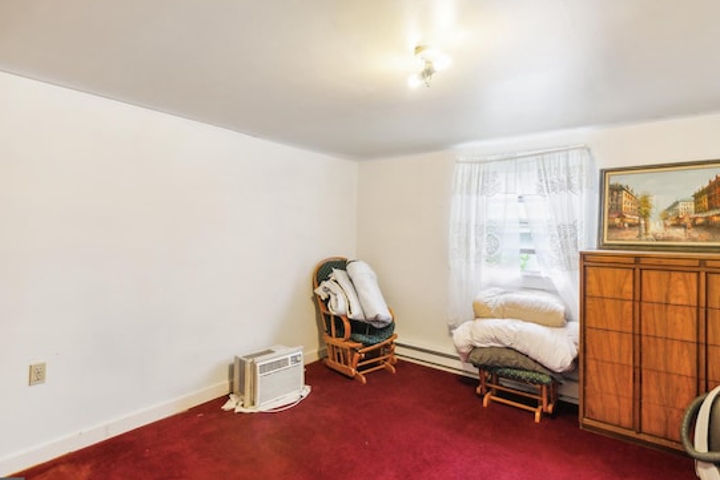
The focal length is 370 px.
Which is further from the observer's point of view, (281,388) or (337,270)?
(337,270)

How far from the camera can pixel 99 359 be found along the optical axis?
7.88 feet

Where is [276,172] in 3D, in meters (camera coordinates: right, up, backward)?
(-0.80, 0.66, -3.49)

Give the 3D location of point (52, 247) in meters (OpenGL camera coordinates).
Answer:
(-1.84, -0.04, -2.19)

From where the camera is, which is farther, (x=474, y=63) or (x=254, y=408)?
(x=254, y=408)

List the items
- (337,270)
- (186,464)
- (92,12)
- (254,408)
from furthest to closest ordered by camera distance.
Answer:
(337,270), (254,408), (186,464), (92,12)

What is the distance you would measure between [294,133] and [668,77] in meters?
2.58

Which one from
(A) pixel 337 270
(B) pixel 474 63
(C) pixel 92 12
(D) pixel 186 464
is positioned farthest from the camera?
(A) pixel 337 270

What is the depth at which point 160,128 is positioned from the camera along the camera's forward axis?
2653 mm

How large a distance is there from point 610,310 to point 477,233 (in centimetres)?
126

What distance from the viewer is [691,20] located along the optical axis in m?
1.44

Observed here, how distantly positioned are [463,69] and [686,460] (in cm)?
263

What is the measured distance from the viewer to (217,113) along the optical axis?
2700 millimetres

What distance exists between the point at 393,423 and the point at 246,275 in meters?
1.69

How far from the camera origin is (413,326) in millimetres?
4046

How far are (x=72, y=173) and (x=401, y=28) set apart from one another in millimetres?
2147

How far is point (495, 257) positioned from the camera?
11.2ft

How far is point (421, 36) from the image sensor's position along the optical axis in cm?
158

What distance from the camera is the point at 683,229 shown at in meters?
2.58

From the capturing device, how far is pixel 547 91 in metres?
2.21

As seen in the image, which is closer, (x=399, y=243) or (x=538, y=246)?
(x=538, y=246)

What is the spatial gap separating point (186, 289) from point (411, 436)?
6.39 ft

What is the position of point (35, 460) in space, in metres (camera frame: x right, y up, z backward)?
(-1.85, -1.25, -2.14)
